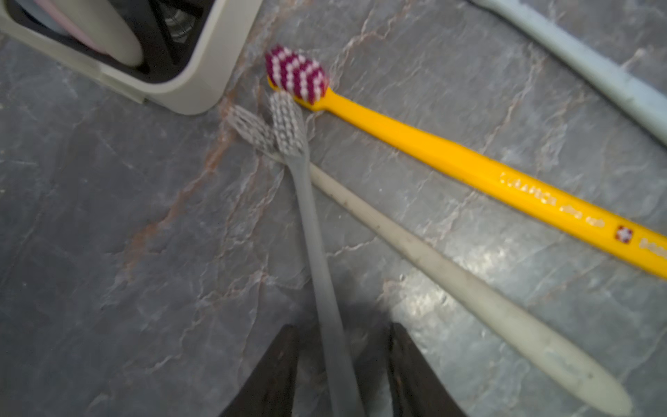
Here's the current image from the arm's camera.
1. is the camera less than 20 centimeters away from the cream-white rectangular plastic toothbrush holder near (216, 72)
Yes
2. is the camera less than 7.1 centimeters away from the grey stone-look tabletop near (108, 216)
No
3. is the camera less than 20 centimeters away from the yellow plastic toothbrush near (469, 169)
Yes
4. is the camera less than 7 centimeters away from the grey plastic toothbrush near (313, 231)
No
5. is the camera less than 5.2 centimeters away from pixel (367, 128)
No
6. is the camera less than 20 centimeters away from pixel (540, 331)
Yes
